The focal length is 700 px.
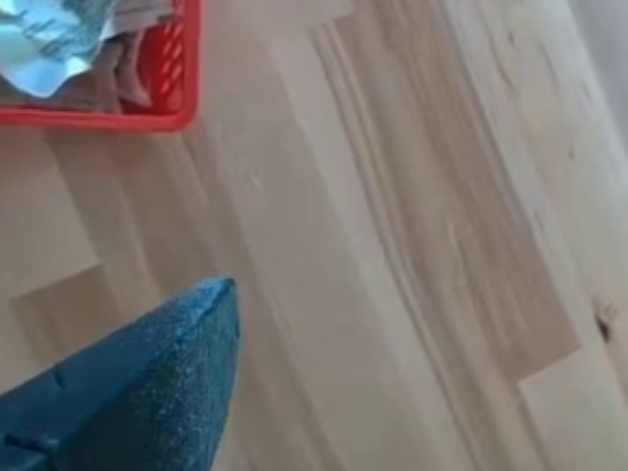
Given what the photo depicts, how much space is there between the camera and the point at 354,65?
0.911 feet

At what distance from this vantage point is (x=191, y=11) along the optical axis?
220 mm

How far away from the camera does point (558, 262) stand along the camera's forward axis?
0.29 metres

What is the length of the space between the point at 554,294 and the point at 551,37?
113 millimetres

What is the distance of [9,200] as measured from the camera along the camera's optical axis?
25.8cm

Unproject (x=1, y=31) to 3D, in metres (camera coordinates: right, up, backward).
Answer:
(-0.096, 0.063, -0.222)

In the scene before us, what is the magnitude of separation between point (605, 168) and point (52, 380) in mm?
273

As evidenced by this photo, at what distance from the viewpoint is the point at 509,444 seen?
0.29 metres

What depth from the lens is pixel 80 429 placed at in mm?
67

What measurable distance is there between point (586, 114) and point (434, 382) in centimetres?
13.4

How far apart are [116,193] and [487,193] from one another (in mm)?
146

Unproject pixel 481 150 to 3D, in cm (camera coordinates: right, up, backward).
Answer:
(7.1, 3.6, -28.7)

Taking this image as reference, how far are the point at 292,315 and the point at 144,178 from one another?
76 millimetres

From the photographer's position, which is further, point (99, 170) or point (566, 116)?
point (566, 116)

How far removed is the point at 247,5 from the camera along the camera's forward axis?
27.1 cm

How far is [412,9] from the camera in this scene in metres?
0.28

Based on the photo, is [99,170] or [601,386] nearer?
[99,170]

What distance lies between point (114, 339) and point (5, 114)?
14.8cm

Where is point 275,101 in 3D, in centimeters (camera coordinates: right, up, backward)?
(-1.4, 5.2, -27.3)

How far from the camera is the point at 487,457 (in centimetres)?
28.8

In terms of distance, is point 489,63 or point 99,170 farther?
point 489,63
